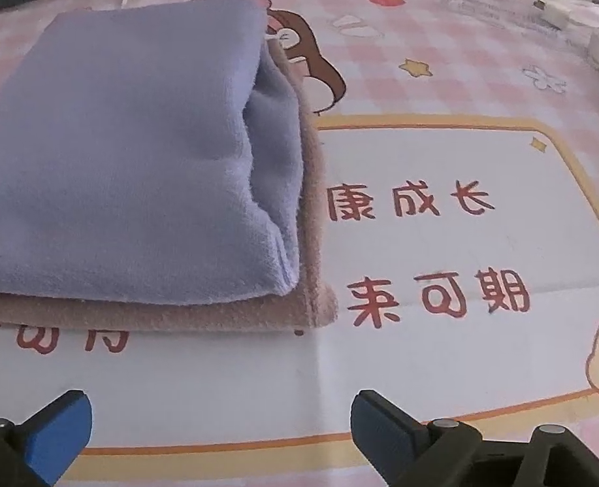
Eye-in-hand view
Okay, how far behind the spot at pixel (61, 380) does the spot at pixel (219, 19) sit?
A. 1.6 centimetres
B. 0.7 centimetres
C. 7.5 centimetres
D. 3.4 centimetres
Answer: C
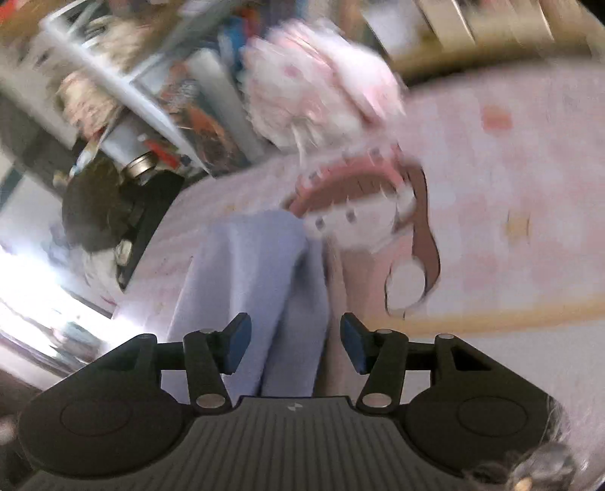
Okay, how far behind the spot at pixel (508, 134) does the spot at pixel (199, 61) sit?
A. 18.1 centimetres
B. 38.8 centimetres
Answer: A
